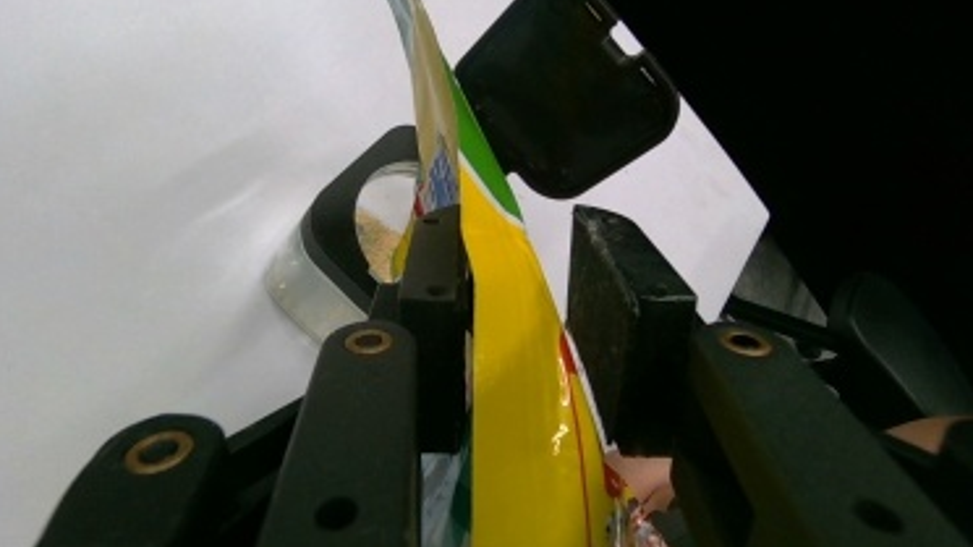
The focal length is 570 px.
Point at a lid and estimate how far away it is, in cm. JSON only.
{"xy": [563, 82], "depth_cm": 21.0}
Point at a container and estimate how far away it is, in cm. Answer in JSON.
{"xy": [349, 213], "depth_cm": 20.8}
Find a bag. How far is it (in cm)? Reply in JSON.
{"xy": [516, 365], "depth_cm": 8.3}
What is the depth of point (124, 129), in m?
0.254
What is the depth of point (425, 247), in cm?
9.6
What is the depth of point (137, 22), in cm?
27.2
